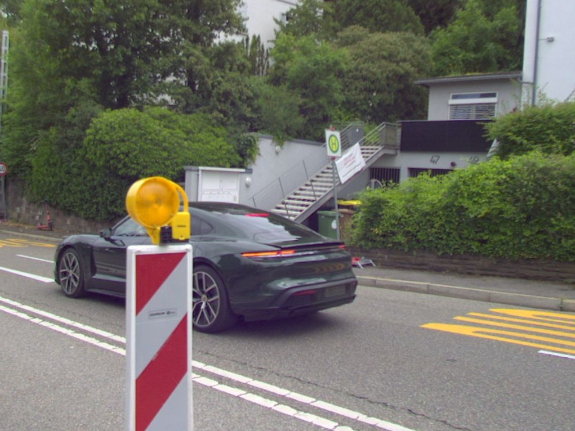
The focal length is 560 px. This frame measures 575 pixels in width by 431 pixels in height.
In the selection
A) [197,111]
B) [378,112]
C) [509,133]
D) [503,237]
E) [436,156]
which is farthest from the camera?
[378,112]

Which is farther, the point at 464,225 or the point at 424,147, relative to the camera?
the point at 424,147

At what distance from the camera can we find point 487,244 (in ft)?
35.4

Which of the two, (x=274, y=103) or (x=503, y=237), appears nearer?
(x=503, y=237)

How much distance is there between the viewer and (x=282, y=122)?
2067 cm

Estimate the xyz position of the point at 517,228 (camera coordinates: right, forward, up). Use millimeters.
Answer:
(4045, 10480, -208)

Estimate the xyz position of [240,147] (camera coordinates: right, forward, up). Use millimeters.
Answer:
(-1652, 19463, 2302)

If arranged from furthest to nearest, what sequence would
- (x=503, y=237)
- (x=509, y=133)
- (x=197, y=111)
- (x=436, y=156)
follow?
(x=436, y=156) → (x=197, y=111) → (x=509, y=133) → (x=503, y=237)

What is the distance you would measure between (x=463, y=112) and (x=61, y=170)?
1782 cm

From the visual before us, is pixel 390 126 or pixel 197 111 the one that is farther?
pixel 390 126

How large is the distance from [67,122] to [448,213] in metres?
14.3

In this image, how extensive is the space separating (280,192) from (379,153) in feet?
13.2

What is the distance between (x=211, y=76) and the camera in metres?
19.8

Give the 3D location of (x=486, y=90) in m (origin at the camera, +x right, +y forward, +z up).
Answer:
(7.63, 22.31, 4.71)

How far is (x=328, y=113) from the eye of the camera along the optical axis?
906 inches

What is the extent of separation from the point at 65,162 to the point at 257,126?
7.31m

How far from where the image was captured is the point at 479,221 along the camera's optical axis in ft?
35.6

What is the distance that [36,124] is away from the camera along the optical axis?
28.0 metres

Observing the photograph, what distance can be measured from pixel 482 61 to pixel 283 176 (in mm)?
18007

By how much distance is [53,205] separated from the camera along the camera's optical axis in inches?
868

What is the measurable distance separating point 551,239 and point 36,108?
21.6 metres

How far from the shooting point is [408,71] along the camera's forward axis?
2574cm

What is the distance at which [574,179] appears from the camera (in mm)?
9878
